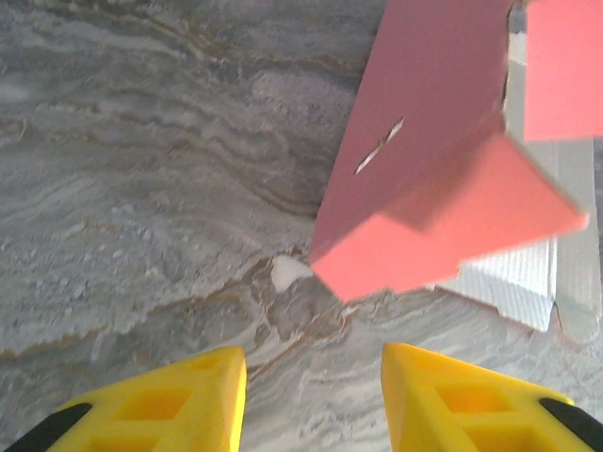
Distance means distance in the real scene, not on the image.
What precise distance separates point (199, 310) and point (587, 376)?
21.9 centimetres

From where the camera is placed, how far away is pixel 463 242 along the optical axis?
100 millimetres

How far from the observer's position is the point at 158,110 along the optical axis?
20.9cm

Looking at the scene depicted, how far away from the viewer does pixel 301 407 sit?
0.168 meters

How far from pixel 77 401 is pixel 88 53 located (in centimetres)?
21.5

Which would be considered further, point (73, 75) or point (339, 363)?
point (73, 75)

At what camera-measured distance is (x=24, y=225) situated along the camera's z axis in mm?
169

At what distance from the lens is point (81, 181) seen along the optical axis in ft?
0.601

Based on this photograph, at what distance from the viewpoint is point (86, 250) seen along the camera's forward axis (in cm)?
17.2

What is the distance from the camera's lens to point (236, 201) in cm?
19.9

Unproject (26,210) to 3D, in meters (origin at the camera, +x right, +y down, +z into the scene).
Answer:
(-0.131, -0.008, 0.172)

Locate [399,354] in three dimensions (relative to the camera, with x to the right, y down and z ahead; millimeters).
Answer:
(21, 28, 81)

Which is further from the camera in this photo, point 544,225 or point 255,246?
point 255,246

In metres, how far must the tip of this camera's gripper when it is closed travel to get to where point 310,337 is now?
0.090

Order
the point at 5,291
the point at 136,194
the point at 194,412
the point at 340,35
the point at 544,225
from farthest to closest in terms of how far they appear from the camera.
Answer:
the point at 340,35, the point at 136,194, the point at 5,291, the point at 544,225, the point at 194,412

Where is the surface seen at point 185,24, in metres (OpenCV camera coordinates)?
(-0.078, -0.131, 0.238)

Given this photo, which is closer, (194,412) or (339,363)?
(194,412)

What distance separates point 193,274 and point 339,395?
9.0cm

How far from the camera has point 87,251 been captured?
0.171m

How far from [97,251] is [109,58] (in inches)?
4.69

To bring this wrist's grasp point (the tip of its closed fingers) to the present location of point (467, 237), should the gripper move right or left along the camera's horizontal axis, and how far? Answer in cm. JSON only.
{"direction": "right", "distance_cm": 4.2}

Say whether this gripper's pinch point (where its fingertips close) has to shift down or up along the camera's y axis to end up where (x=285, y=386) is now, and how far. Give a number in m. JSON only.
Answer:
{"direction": "down", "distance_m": 0.039}

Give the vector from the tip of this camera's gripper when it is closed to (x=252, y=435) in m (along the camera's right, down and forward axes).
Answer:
(-0.025, 0.056, 0.066)

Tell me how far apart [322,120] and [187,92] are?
0.083 metres

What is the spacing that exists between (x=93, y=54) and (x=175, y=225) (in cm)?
11.8

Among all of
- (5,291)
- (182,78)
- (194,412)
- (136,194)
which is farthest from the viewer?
(182,78)

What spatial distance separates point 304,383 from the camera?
0.565 ft
